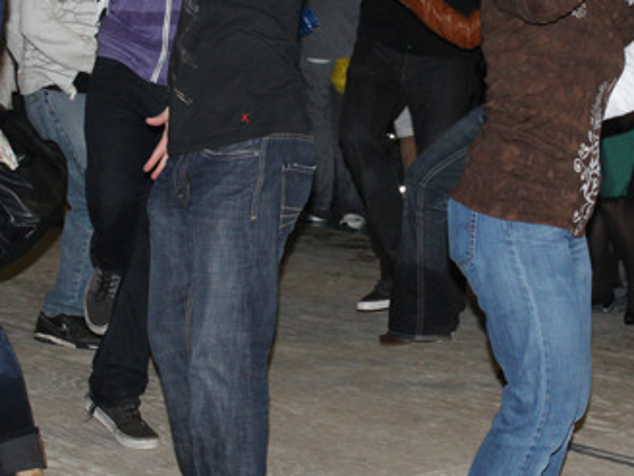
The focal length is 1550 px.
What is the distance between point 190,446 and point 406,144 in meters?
5.59

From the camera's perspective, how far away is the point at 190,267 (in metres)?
4.05

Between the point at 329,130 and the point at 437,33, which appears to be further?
the point at 329,130

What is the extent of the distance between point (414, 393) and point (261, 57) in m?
2.55

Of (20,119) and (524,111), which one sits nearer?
(524,111)

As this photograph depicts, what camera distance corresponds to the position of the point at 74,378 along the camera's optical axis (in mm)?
6230

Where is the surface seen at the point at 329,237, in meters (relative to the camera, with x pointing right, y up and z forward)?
(0.08, 0.01, 9.82)

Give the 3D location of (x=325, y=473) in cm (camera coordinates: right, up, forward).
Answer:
(3, -78, 518)

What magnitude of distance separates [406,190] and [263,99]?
2.88m

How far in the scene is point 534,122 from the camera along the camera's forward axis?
3.72 m

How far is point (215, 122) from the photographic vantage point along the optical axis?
3.92 m

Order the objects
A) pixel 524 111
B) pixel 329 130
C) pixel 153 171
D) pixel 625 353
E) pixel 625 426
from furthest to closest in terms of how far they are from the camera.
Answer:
pixel 329 130
pixel 625 353
pixel 625 426
pixel 153 171
pixel 524 111

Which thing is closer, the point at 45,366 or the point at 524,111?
the point at 524,111

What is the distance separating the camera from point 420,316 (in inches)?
274

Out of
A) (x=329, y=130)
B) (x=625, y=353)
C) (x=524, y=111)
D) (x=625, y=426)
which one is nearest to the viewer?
(x=524, y=111)

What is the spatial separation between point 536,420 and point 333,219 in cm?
658

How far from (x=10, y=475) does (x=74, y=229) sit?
2.24 meters

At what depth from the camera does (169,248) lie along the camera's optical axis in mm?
4081

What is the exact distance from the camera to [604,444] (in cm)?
558

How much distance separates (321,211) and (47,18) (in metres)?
4.07

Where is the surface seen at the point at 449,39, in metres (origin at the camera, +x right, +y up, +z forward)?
(0.61, 0.91, 7.08)

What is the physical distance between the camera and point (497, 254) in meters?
3.72

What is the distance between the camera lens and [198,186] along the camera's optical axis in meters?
3.97
